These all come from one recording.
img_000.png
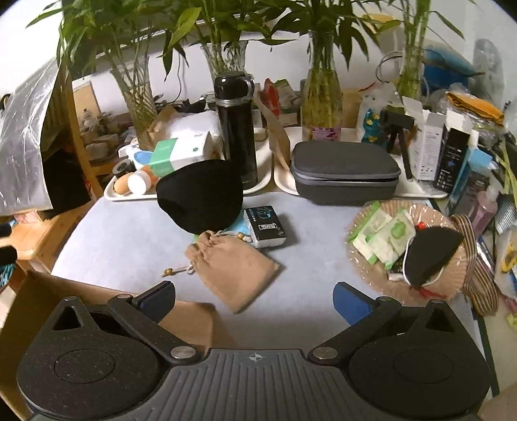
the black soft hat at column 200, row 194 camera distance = 0.363 m
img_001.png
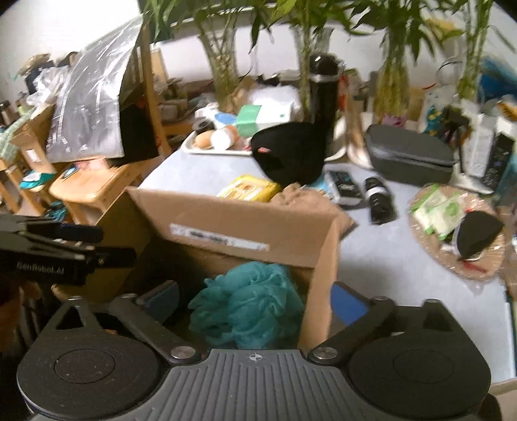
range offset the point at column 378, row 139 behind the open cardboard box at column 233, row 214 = 0.195 m
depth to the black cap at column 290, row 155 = 0.407 m
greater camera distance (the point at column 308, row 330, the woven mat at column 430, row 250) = the woven mat at column 430, row 250
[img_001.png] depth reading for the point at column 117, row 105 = 0.574 m
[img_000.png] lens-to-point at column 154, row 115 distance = 0.574 m
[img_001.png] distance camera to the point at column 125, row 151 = 0.675 m
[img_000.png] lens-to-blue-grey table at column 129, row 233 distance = 0.450 m
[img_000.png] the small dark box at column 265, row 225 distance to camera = 0.380 m
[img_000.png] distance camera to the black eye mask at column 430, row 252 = 0.297 m
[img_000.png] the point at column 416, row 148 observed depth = 0.432 m
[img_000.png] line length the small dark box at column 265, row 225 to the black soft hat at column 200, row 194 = 0.111 m
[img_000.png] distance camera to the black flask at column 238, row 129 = 0.413 m
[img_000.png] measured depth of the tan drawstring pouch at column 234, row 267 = 0.359 m
